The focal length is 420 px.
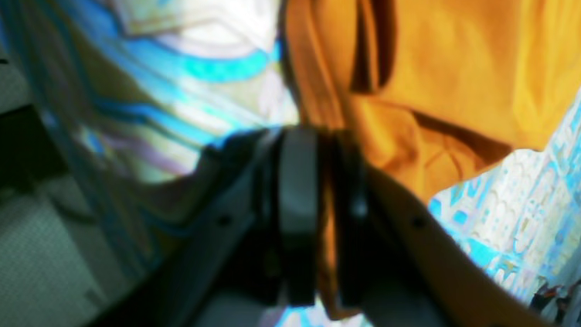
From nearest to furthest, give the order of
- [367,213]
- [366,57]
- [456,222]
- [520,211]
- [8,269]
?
1. [367,213]
2. [366,57]
3. [456,222]
4. [520,211]
5. [8,269]

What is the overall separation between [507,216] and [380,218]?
249 mm

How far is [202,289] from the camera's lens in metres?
0.065

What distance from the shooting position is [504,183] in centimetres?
26.2

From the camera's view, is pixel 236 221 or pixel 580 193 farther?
pixel 580 193

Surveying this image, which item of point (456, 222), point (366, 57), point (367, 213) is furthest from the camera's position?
point (456, 222)

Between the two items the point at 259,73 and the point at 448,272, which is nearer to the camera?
the point at 448,272

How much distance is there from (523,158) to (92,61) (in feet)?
0.886

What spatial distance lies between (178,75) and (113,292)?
1.002m

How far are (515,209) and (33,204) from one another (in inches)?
32.05

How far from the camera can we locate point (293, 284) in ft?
0.323

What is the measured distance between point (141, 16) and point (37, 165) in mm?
827

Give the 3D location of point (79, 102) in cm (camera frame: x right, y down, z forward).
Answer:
(-4.7, -1.3, 9.8)

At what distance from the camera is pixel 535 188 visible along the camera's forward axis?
1.041 ft

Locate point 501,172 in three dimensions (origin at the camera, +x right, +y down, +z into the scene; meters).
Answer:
(0.130, 0.006, 0.253)

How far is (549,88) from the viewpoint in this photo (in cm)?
22.5

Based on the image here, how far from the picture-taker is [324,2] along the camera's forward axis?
10.0 cm

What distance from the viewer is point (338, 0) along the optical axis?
0.332 feet

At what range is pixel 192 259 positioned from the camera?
71 mm

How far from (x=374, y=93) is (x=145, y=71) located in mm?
60

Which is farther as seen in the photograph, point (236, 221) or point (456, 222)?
point (456, 222)

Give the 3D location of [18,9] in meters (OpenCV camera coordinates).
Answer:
(-0.056, -0.032, 0.093)

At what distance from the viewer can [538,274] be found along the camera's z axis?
45.0 cm
